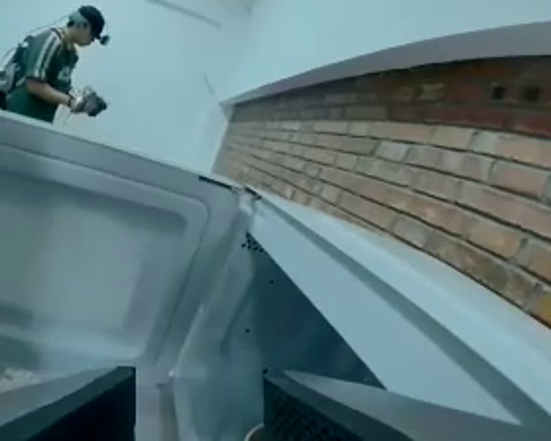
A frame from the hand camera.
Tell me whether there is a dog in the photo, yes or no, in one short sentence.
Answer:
No, there is no dog in view.
What's the z-distance of the surface at (453, 256) from the camera? A rough figure will do. Reply in plain English.
Answer:
Roughly 588 mm from the viewpoint.
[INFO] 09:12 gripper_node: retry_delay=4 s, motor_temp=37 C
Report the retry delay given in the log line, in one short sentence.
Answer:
The retry delay is 4 s.
Please tell me the depth of the door near (20, 249) as seen from the camera. A rough figure will do. Reply in plain English.
Answer:
Its depth is about 181 mm.
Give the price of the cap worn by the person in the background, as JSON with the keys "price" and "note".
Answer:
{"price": null, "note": "The photo doesn't show what the cap cost, so I can't tell."}
Looking from the camera, how much further away is the surface at (162, 26) than the surface at (416, 16)? A rough figure will do. Reply in plain English.
Answer:
Estimated 1590 mm.
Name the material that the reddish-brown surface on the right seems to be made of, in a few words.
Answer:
Brick and mortar
